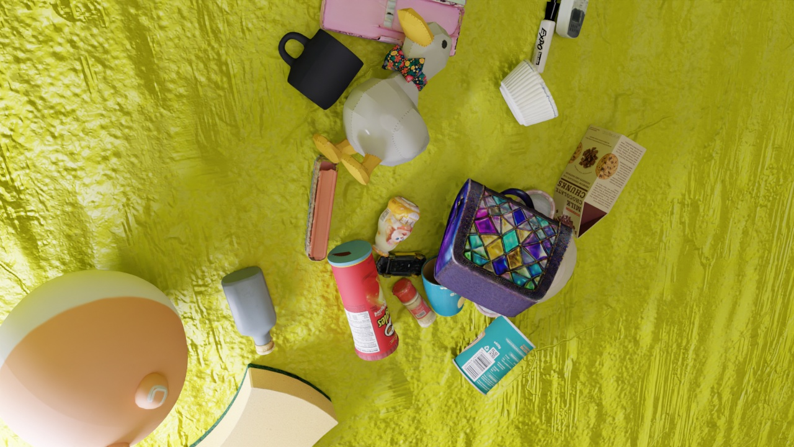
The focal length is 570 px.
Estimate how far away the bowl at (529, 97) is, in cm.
99.6
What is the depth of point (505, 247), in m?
0.96
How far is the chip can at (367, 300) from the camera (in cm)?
105.2
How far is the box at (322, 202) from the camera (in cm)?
98.4
